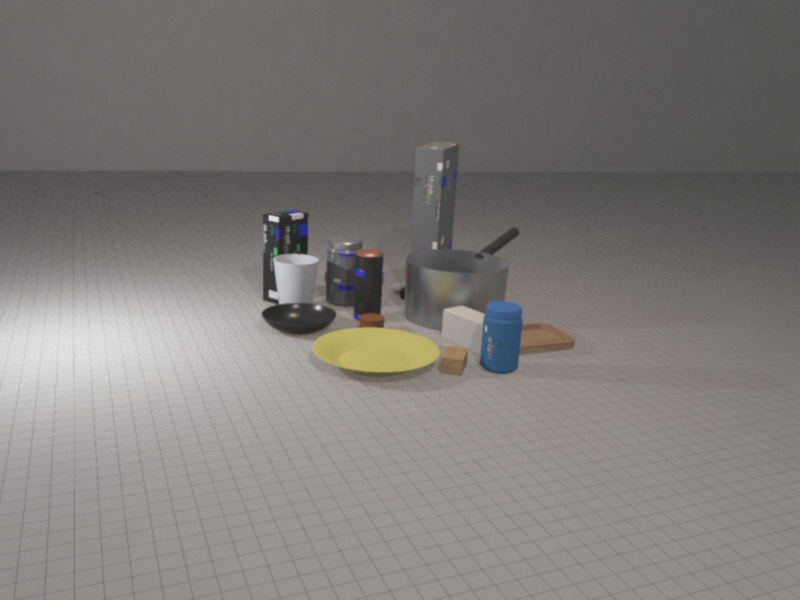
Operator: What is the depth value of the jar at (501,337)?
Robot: In camera coordinates, the jar at (501,337) has a depth of 116 cm.
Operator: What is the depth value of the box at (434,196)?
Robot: In camera coordinates, the box at (434,196) has a depth of 151 cm.
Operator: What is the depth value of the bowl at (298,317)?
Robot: In camera coordinates, the bowl at (298,317) has a depth of 139 cm.
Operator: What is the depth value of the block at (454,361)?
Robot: In camera coordinates, the block at (454,361) has a depth of 117 cm.
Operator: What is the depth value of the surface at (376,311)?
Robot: In camera coordinates, the surface at (376,311) has a depth of 140 cm.
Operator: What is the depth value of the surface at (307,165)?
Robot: In camera coordinates, the surface at (307,165) has a depth of 362 cm.
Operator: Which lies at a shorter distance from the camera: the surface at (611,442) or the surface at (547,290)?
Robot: Of the surface at (611,442) and the surface at (547,290), the camera is closer to the surface at (611,442).
